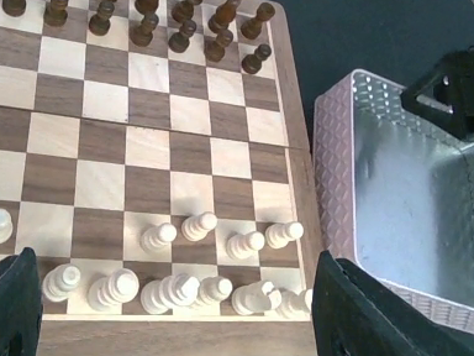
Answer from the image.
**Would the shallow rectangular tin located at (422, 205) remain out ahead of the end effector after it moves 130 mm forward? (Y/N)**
Y.

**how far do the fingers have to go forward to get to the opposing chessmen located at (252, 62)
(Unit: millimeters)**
284

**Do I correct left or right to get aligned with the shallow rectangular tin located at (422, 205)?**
right

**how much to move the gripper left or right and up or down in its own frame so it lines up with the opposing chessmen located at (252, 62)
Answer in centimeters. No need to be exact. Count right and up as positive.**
(+5, -5)

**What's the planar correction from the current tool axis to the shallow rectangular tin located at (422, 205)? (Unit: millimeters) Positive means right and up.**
(+211, -181)

